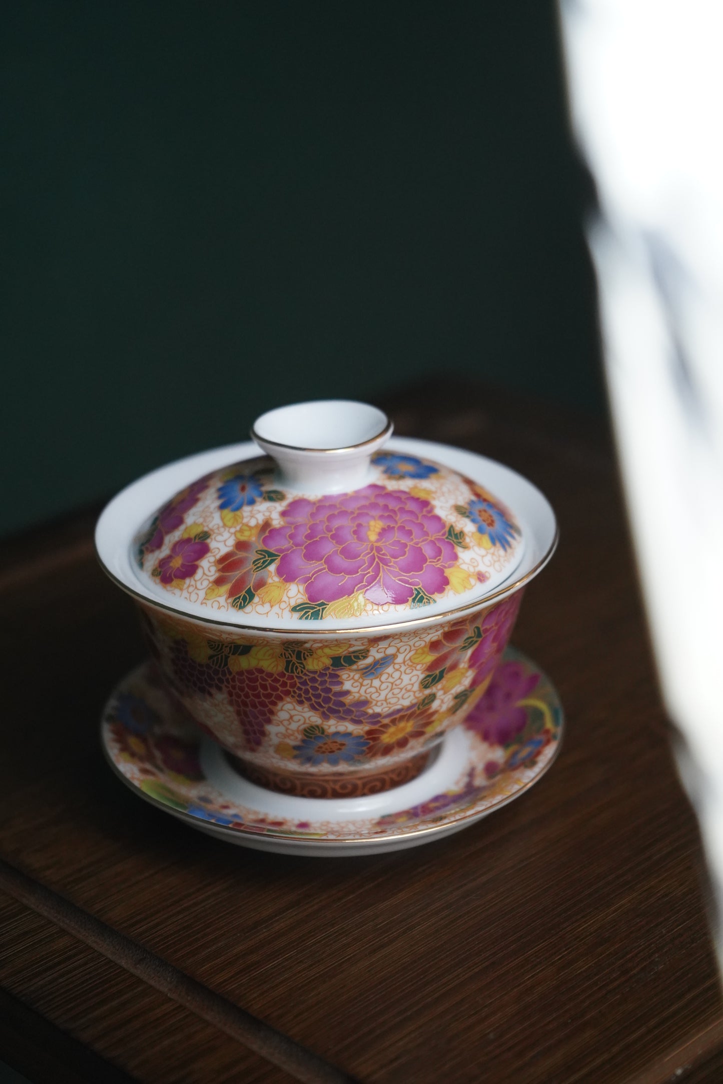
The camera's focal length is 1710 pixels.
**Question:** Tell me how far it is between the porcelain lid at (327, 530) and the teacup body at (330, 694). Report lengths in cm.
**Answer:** 3.7 centimetres

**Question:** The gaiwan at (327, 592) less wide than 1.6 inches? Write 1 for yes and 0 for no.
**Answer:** 0

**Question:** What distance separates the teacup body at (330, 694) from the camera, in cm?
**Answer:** 37.8 centimetres

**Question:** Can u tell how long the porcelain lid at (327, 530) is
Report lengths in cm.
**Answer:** 8.6 centimetres

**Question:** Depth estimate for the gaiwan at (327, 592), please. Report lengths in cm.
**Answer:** 37.3 centimetres

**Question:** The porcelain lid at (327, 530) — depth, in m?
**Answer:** 0.382 metres

